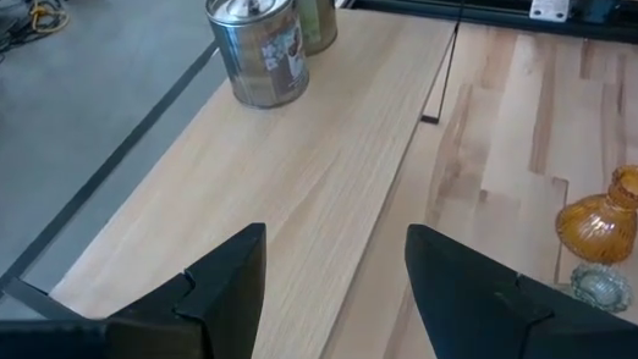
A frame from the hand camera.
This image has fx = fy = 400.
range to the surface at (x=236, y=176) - 32.5 cm
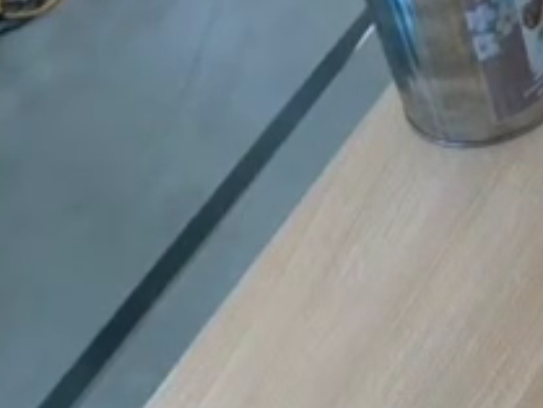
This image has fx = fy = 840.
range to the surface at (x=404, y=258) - 33.1 cm
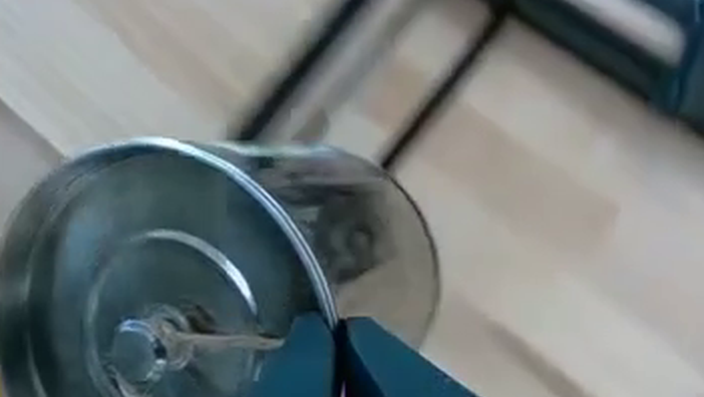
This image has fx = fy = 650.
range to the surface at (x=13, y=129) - 41.9 cm
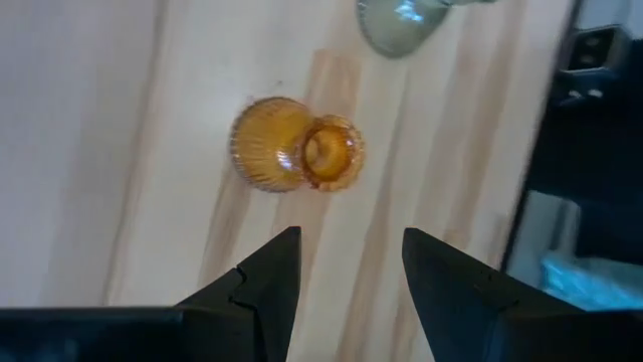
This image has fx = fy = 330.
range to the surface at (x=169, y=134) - 21.1 cm
